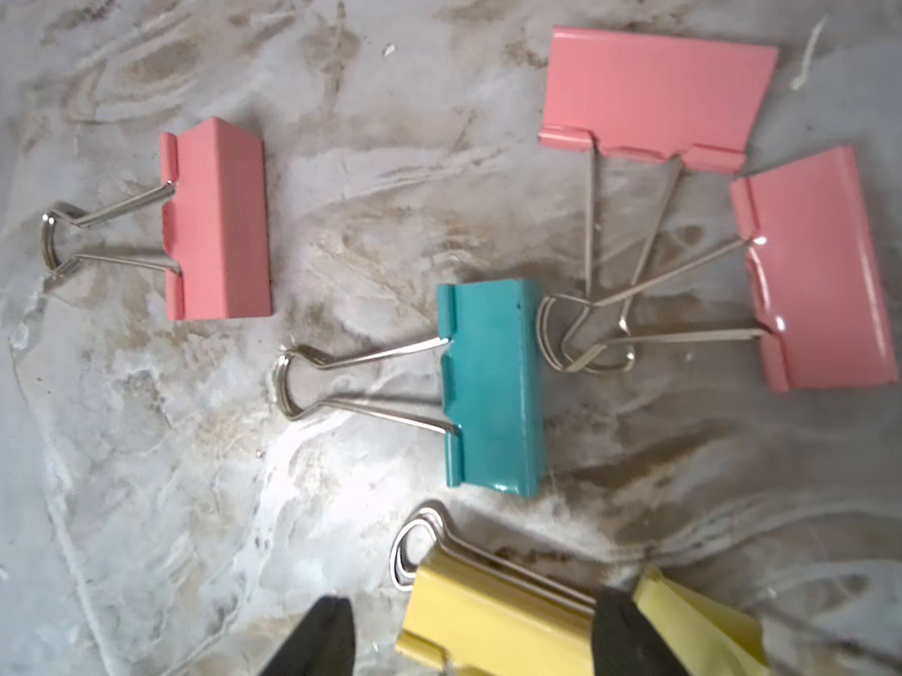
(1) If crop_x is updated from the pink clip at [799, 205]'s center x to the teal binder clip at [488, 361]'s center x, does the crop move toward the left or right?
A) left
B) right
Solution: A) left
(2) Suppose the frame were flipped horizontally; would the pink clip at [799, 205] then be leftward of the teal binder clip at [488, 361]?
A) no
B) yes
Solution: B) yes
